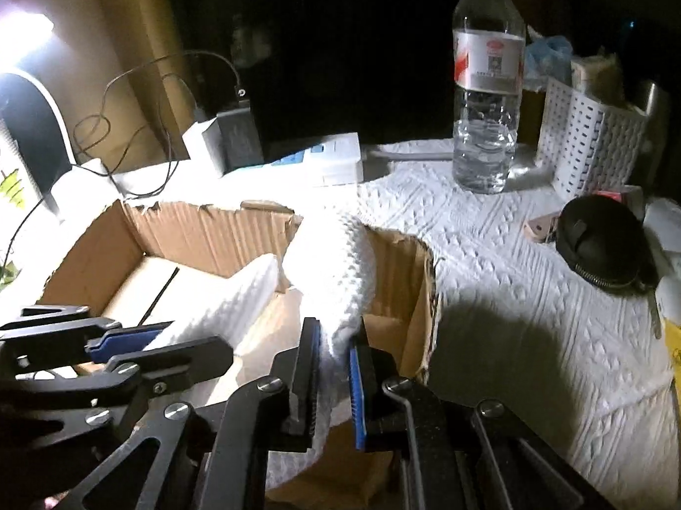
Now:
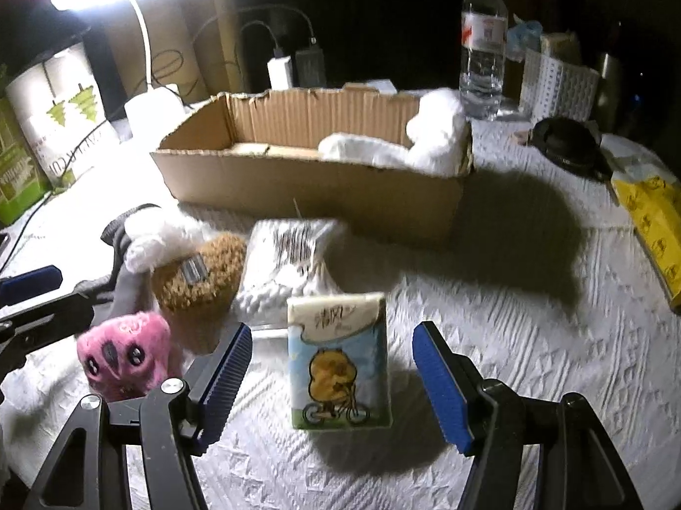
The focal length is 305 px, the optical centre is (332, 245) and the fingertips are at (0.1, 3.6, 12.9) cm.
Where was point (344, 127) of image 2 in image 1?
[254, 258]
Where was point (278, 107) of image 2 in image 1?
[172, 223]
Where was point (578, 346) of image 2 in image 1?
out of view
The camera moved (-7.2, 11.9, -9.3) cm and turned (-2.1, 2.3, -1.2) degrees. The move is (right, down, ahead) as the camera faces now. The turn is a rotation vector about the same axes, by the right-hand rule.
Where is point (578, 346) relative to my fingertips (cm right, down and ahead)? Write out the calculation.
Same point in image 1: out of view, so can't triangulate
Depth ≈ 14.3 cm
Right of the camera ≈ 16.2 cm
Down from the camera ≈ 6.6 cm
From the fingertips = (right, down, depth) − fingertips = (16.2, 6.6, 14.3) − (0.1, 3.6, 12.9) = (16.1, 3.0, 1.4) cm
Between the fingers? no
